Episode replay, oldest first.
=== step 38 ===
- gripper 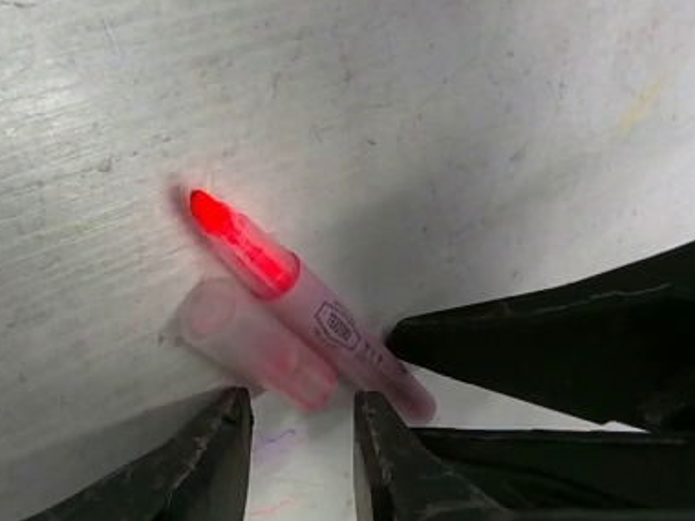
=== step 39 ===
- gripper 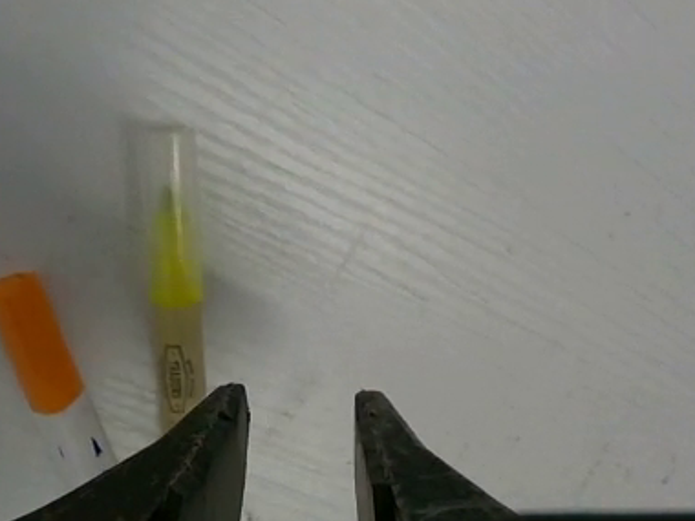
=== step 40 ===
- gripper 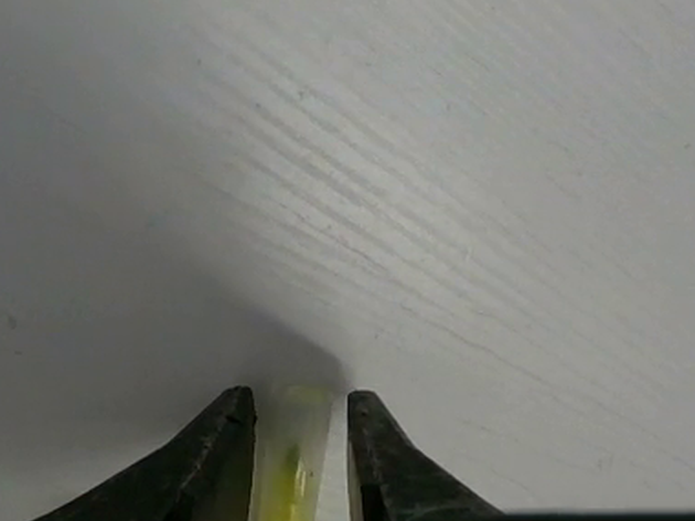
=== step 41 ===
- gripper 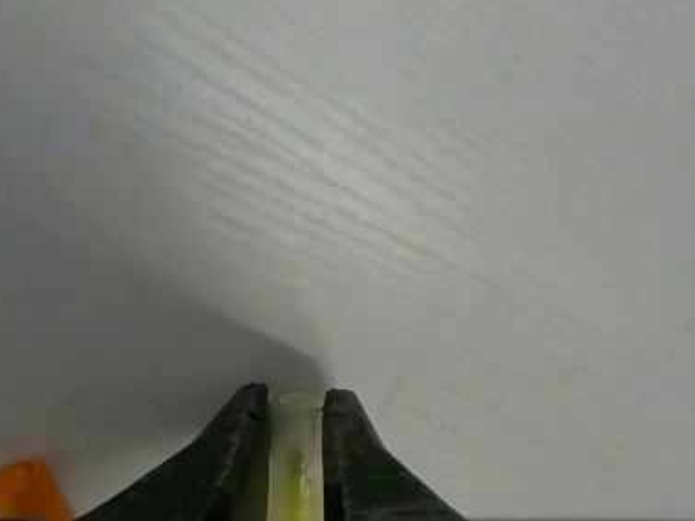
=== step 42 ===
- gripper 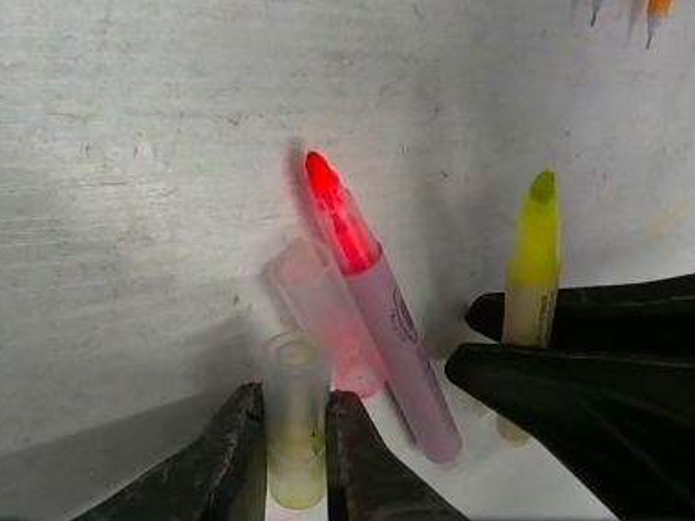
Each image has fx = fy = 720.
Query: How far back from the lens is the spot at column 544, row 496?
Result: 268 millimetres
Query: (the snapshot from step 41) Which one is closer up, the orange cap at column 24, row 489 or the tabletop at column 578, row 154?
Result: the orange cap
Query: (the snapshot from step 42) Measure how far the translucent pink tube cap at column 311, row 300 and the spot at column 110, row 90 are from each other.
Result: 56 millimetres
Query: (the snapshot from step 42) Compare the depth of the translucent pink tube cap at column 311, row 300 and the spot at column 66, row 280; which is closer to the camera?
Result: the spot at column 66, row 280
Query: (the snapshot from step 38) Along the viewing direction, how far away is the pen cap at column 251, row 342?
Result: 139 millimetres
